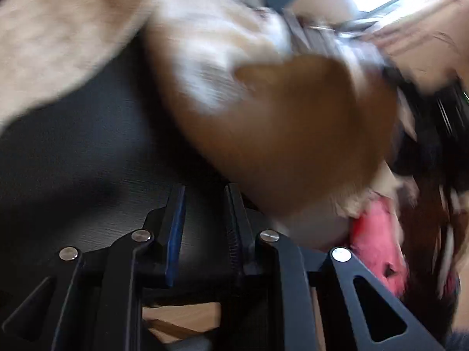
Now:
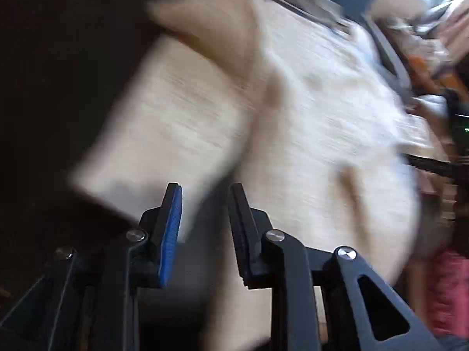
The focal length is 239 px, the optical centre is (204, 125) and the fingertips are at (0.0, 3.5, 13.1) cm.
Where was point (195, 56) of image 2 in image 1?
out of view
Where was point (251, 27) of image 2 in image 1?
out of view
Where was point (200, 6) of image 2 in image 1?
out of view
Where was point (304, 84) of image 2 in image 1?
[193, 29]
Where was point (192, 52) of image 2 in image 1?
out of view
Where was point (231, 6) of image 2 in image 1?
out of view
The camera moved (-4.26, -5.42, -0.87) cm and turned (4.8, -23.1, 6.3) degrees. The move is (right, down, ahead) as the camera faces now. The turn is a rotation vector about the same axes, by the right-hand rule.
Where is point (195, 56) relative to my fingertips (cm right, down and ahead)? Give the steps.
Same point in image 1: out of view, so can't triangulate
Estimated depth ≈ 24.2 cm
Right of the camera = (x − centre x) × depth / focal length = (195 − 204) × 24.2 / 239 = -0.9 cm
Down from the camera = (y − centre y) × depth / focal length = (56 − 125) × 24.2 / 239 = -7.0 cm
Offset = (right, down, depth) − fingertips = (-0.9, -7.0, 24.2) − (0.0, 3.5, 13.1) = (-0.9, -10.5, 11.1) cm
Is that point where the fingertips would close? no
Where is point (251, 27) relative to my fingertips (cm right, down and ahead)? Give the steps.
Same point in image 1: out of view, so can't triangulate
Estimated depth ≈ 21.8 cm
Right of the camera ≈ 4.7 cm
Down from the camera ≈ -9.6 cm
Offset = (right, down, depth) − fingertips = (4.7, -9.6, 21.8) − (0.0, 3.5, 13.1) = (4.7, -13.1, 8.7) cm
Is that point where the fingertips would close? no
